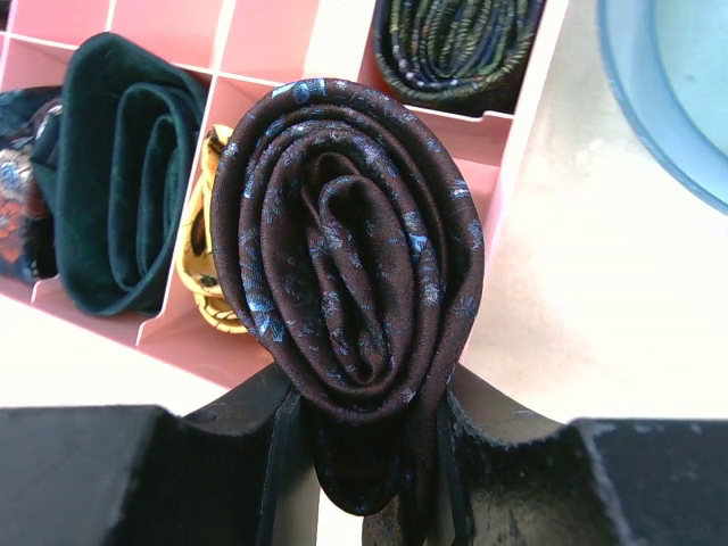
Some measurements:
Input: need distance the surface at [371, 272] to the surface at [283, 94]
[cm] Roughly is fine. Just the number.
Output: 4
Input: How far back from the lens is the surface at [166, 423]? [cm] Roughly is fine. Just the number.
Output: 3
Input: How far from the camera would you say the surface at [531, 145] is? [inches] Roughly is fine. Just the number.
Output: 8
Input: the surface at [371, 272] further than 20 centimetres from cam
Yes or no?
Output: no
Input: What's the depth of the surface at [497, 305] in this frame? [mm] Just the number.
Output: 214
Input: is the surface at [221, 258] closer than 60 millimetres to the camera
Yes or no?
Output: no
